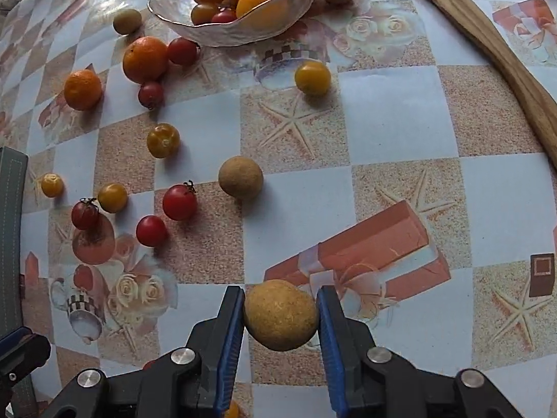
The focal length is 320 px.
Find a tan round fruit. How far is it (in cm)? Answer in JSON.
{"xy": [279, 314], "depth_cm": 10.1}
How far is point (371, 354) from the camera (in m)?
0.074
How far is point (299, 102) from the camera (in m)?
0.189
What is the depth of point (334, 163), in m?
0.179
